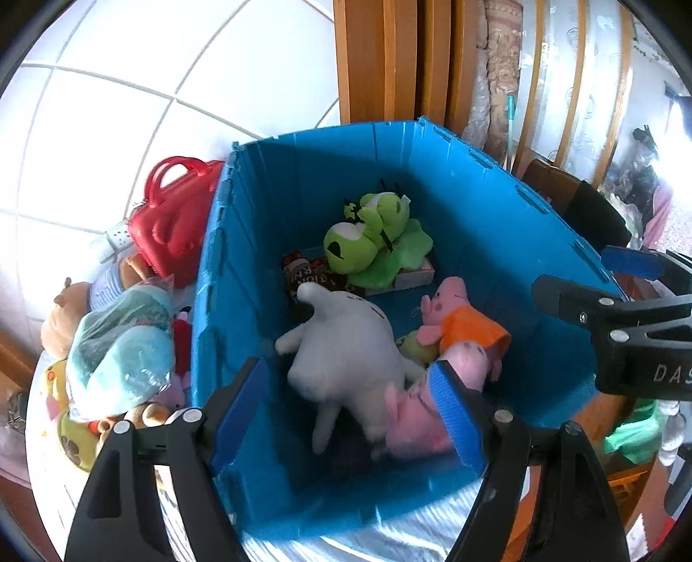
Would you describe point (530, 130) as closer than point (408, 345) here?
No

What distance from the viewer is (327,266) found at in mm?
568

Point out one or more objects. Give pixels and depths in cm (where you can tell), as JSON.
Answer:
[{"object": "bear plush", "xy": [65, 315]}, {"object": "blue bin", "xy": [303, 173], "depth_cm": 50.8}, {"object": "red toy case", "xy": [172, 225], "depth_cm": 47.1}, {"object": "white plush", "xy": [346, 354], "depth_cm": 29.1}, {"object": "orange dress", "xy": [462, 324], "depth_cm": 38.2}, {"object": "plastic bag", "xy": [125, 354], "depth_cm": 28.4}]

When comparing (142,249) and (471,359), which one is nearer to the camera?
(471,359)

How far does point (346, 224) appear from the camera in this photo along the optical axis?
524 millimetres

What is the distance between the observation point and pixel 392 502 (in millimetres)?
108

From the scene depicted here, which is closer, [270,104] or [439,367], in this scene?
[439,367]

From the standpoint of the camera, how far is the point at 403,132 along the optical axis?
49.0 cm

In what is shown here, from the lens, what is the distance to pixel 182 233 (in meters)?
0.50

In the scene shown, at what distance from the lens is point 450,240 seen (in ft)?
1.58

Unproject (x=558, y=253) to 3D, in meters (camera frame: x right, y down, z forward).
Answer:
(0.261, -0.048, 0.248)

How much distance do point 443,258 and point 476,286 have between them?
110 mm

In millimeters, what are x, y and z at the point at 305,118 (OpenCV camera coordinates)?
(-118, -507, 651)

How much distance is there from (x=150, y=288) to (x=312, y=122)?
2.051 ft

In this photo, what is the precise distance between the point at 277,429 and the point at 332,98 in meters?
0.82

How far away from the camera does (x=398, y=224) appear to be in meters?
0.50

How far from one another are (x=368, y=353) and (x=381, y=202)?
0.978ft

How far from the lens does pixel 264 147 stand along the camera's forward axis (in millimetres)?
447
